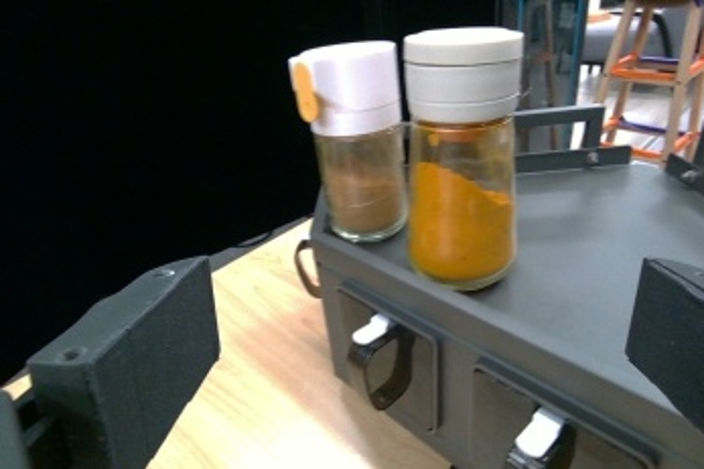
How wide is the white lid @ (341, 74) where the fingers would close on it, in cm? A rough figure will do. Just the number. 6
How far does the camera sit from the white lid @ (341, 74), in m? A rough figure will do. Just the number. 0.25
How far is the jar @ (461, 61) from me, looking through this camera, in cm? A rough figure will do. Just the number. 20
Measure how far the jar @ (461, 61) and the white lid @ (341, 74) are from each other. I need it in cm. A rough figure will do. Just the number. 8
